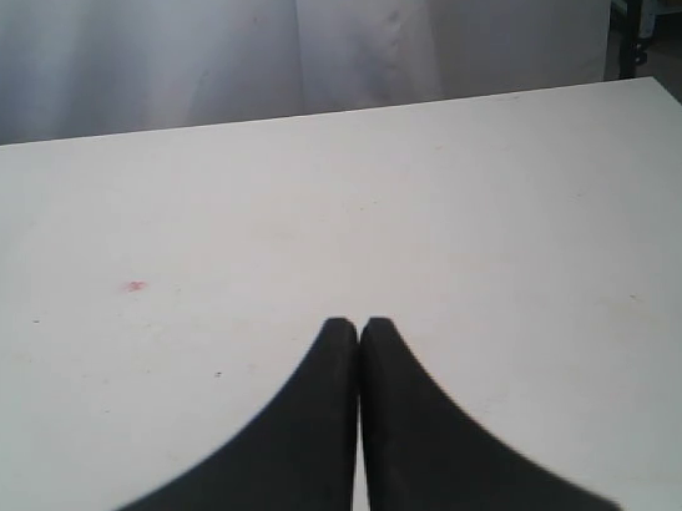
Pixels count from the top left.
Assess if the surface at (150, 463) is at a larger distance from the camera than the surface at (26, 49). Answer yes or no.
Answer:
No
Depth of the surface at (626, 192) from the viewer in mm?
Answer:
Around 476 millimetres
please estimate depth for the surface at (395, 207)
Give it in mm.
Answer:
Around 503 millimetres
What depth would a depth sensor at the camera report for the surface at (422, 187) in mm?
Answer:
Around 523 millimetres
Does the surface at (60, 195) or the surface at (549, 410) sit farther from the camera?
Answer:
The surface at (60, 195)
